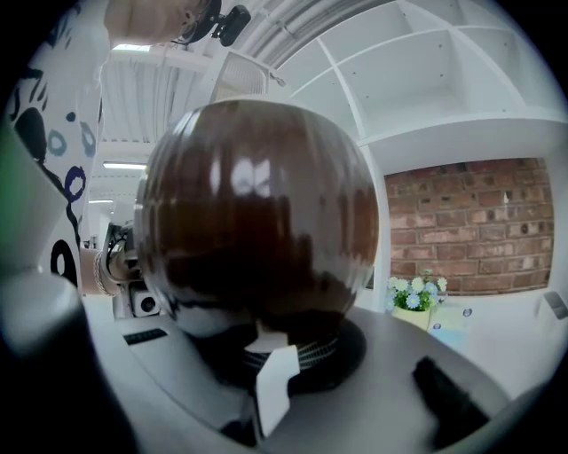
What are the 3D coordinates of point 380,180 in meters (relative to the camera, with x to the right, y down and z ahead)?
(0.248, -0.121, 0.303)

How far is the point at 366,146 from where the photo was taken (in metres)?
0.241

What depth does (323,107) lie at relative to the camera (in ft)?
1.458

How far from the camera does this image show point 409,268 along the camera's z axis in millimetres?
394

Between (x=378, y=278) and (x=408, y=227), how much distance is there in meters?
0.331

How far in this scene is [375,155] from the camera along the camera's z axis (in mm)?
282

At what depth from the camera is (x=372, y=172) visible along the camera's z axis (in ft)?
0.788

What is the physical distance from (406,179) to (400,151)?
0.227 m

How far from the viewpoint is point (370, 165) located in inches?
9.51

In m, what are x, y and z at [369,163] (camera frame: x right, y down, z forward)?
(0.175, -0.132, 0.242)

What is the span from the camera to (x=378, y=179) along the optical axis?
0.274 m

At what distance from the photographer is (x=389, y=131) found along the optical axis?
7.93 inches

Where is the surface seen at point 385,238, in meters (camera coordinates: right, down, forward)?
(0.240, 0.029, 0.282)

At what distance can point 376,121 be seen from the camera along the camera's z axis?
39.0cm
